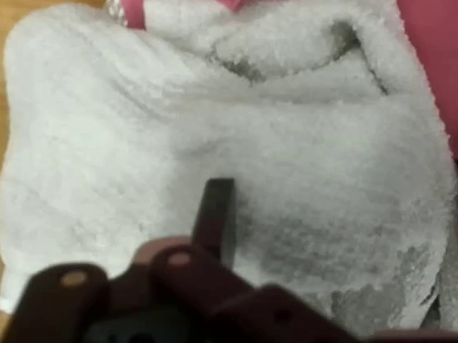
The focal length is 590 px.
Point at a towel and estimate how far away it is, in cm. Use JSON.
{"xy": [271, 94], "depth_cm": 18.3}
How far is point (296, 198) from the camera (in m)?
0.17
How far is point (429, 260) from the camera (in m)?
0.19
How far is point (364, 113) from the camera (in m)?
0.17
